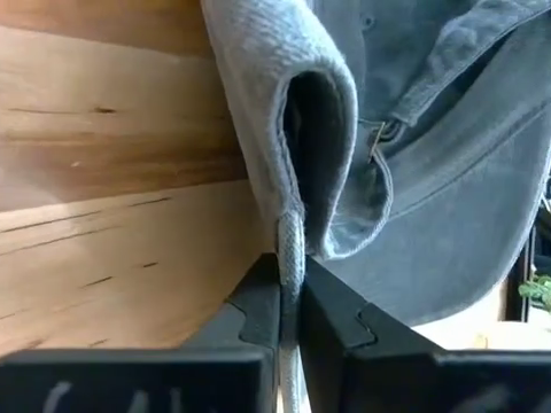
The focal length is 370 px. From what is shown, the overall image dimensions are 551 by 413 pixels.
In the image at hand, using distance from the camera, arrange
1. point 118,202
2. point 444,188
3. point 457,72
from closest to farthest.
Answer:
point 118,202 → point 457,72 → point 444,188

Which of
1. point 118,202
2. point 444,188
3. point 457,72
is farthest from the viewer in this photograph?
point 444,188

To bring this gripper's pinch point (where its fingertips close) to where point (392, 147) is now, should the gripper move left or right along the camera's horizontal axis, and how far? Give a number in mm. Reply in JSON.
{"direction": "right", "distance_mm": 47}

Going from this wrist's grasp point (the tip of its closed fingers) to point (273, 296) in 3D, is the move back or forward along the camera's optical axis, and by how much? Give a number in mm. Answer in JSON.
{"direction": "back", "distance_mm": 33}

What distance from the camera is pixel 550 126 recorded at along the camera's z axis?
173mm

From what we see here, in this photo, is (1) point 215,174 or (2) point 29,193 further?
(1) point 215,174

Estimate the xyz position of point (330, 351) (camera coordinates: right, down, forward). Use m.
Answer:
(0.010, 0.026, 0.068)

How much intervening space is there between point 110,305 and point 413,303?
14.8cm

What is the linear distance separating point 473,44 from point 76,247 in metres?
0.167

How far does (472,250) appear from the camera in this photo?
0.195 metres

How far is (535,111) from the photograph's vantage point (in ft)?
0.549

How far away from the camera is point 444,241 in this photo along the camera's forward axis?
192 mm

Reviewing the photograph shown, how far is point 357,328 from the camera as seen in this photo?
0.065m

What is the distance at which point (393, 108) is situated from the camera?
16.4 centimetres

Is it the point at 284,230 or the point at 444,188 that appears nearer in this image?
the point at 284,230

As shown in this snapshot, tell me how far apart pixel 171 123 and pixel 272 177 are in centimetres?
5.7

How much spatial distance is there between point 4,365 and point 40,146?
0.270 feet

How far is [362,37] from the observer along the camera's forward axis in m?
0.164

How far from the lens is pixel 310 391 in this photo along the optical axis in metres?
0.081

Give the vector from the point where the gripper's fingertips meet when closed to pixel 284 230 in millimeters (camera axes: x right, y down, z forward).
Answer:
(-2, -14, -22)

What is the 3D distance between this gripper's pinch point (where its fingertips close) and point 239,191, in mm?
56

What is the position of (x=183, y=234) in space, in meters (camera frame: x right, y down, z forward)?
(-0.034, 0.010, 0.136)

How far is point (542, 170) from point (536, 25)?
6.5cm

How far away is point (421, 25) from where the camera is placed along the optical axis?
0.533 feet

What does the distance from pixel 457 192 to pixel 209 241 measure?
12.2 centimetres

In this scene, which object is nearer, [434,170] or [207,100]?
[207,100]

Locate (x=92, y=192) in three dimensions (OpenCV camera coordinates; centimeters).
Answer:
(-5.5, -0.4, 10.9)
